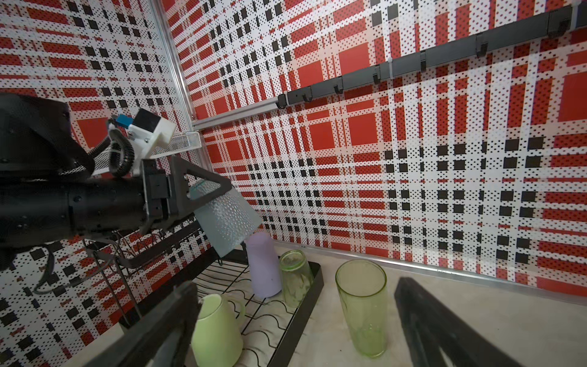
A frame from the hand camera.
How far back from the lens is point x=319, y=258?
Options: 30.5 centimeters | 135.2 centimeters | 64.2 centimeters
64.2 centimeters
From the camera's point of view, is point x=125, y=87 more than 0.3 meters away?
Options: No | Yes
Yes
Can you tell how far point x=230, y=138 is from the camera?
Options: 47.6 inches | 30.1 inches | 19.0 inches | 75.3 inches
30.1 inches
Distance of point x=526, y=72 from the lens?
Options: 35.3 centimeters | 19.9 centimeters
35.3 centimeters
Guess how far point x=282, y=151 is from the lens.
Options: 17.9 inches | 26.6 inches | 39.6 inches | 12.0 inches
26.6 inches
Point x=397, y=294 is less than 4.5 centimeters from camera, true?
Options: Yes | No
No
